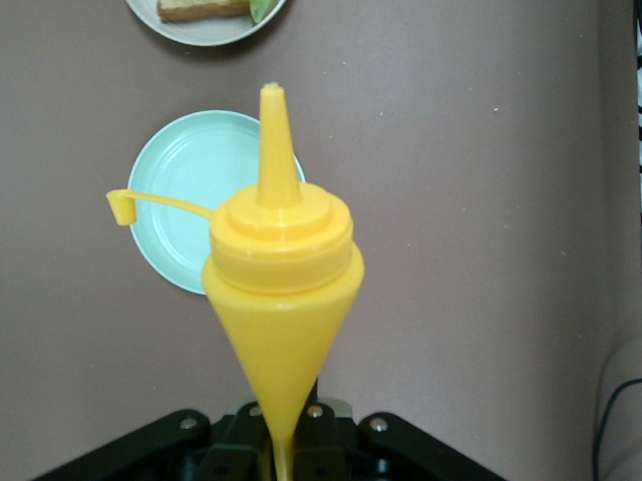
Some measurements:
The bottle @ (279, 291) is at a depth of 0.092 metres.
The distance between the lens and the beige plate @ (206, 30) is 0.425 metres.
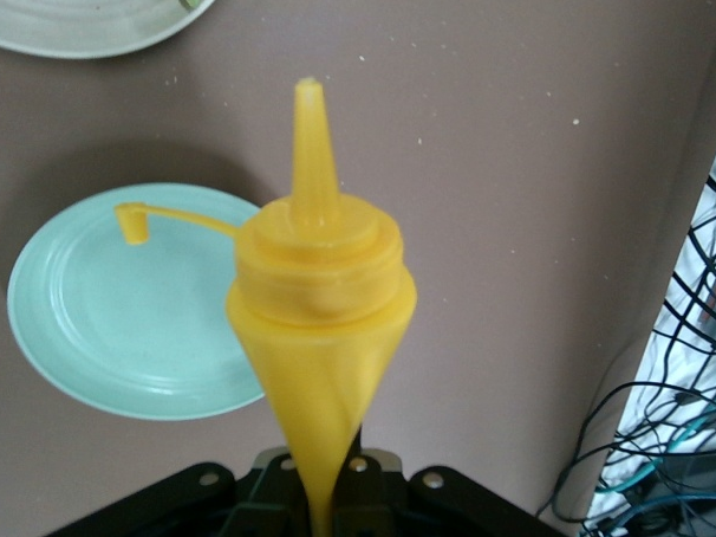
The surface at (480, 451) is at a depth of 0.549 metres.
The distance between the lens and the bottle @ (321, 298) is 0.116 metres.
